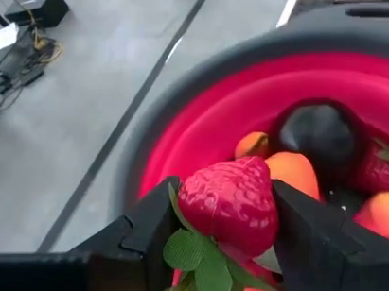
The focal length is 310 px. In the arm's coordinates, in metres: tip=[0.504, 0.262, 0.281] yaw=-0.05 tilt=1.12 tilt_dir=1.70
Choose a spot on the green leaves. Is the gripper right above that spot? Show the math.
Green leaves: at (198, 257)
Spot straight below the gripper: (224, 190)
Gap right in the image ≈ -0.007 m
Gap up in the image ≈ -0.027 m
Image right, in the arm's axes = (cos(yaw), sin(yaw)) = (cos(-0.05), sin(-0.05)) = (0.999, -0.050)
Image up, in the arm's axes = (-sin(yaw), cos(yaw)) = (0.050, 0.999)
Move = gap right · image right + gap up · image up = -0.007 · (0.999, -0.050) + (-0.027) · (0.050, 0.999) = (-0.008, -0.027) m
Goal = tip + move = (0.504, 0.262) + (-0.008, -0.027) = (0.496, 0.235) m
Length of the move = √((-0.008)² + (-0.027)²) = 0.028 m
Lined up (within 0.02 m)? 0.028 ≥ 0.02, so no
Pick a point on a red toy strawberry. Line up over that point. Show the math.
Red toy strawberry: at (230, 201)
Spot straight below the gripper: (224, 190)
Gap right in the image ≈ 0.006 m
Gap up in the image ≈ -0.016 m
Image right, in the arm's axes = (cos(yaw), sin(yaw)) = (cos(-0.05), sin(-0.05)) = (0.999, -0.050)
Image up, in the arm's axes = (-sin(yaw), cos(yaw)) = (0.050, 0.999)
Move = gap right · image right + gap up · image up = 0.006 · (0.999, -0.050) + (-0.016) · (0.050, 0.999) = (0.005, -0.016) m
Goal = tip + move = (0.504, 0.262) + (0.005, -0.016) = (0.509, 0.246) m
Length of the move = √(0.005² + (-0.016)²) = 0.017 m
Already lined up (within 0.02 m)? 0.017 < 0.02, so yes
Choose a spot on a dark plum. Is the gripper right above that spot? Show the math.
Dark plum: at (321, 134)
Spot straight below the gripper: (224, 190)
Gap right in the image ≈ 0.045 m
Gap up in the image ≈ 0.057 m
Image right, in the arm's axes = (cos(yaw), sin(yaw)) = (cos(-0.05), sin(-0.05)) = (0.999, -0.050)
Image up, in the arm's axes = (-sin(yaw), cos(yaw)) = (0.050, 0.999)
Move = gap right · image right + gap up · image up = 0.045 · (0.999, -0.050) + 0.057 · (0.050, 0.999) = (0.048, 0.055) m
Goal = tip + move = (0.504, 0.262) + (0.048, 0.055) = (0.552, 0.317) m
Length of the move = √(0.048² + 0.055²) = 0.073 m
Lined up (within 0.02 m)? 0.073 ≥ 0.02, so no
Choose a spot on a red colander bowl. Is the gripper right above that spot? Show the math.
Red colander bowl: at (175, 125)
Spot straight below the gripper: (224, 190)
Gap right in the image ≈ -0.039 m
Gap up in the image ≈ 0.081 m
Image right, in the arm's axes = (cos(yaw), sin(yaw)) = (cos(-0.05), sin(-0.05)) = (0.999, -0.050)
Image up, in the arm's axes = (-sin(yaw), cos(yaw)) = (0.050, 0.999)
Move = gap right · image right + gap up · image up = -0.039 · (0.999, -0.050) + 0.081 · (0.050, 0.999) = (-0.035, 0.083) m
Goal = tip + move = (0.504, 0.262) + (-0.035, 0.083) = (0.469, 0.345) m
Length of the move = √((-0.035)² + 0.083²) = 0.090 m
Lined up (within 0.02 m)? 0.090 ≥ 0.02, so no
